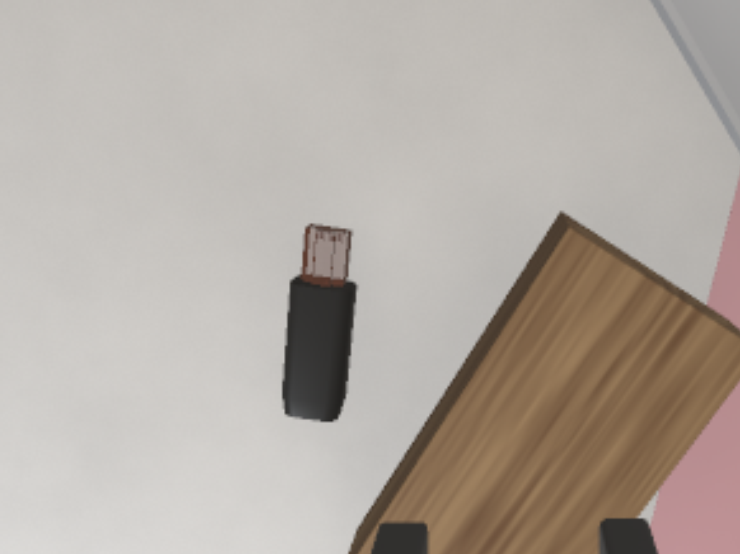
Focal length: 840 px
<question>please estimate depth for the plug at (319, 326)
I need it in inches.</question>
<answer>9.4 in</answer>
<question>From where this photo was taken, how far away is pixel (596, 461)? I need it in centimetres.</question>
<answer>21.2 cm</answer>
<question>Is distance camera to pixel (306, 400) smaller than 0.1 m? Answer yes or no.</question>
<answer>no</answer>
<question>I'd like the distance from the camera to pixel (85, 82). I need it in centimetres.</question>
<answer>24.9 cm</answer>
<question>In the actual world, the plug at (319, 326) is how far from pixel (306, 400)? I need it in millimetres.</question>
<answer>22 mm</answer>
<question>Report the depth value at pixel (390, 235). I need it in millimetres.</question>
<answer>244 mm</answer>
